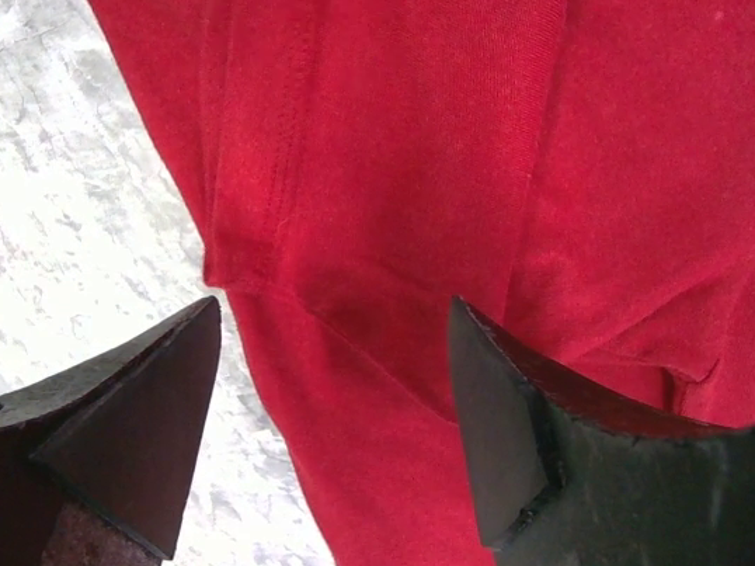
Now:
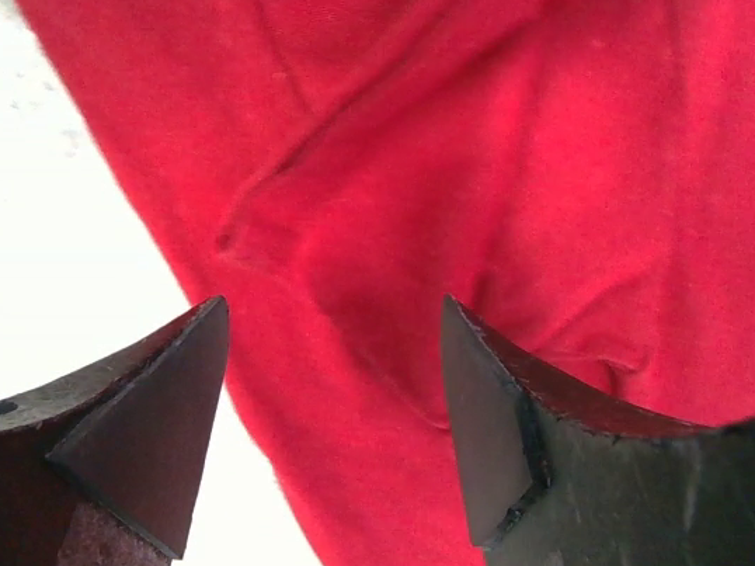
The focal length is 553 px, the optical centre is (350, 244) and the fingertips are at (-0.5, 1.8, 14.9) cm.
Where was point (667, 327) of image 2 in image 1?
[739, 338]
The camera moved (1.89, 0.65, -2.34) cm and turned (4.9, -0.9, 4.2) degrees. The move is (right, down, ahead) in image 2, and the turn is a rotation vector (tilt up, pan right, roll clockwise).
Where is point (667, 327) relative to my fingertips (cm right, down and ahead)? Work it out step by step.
In image 1: (739, 338)
Lens distortion: small
Without the rotation = (739, 338) rotated by (-4.9, 0.9, -4.2) degrees = (766, 359)
Disparity in x = 766 − 667 = 99 px
Pixels from centre = 766 − 350 = 416 px
Depth = (focal length × move right − pixels from centre × move ahead) / disparity = (553 × 1.89 − 416 × (-2.34)) / 99 = (1045.17 − (-973.44)) / 99 = 2018.61 / 99 = 20.4 cm
Right of the camera = (x − centre x) × depth / focal length = (667 − 350) × 20.4 / 553 = 11.7 cm
Down from the camera = (y − centre y) × depth / focal length = (327 − 244) × 20.4 / 553 = 3.1 cm
Offset = (right, down, depth) − fingertips = (11.7, 3.1, 20.4) − (-0.5, 1.8, 14.9) = (12.2, 1.3, 5.5) cm
Between the fingers? no
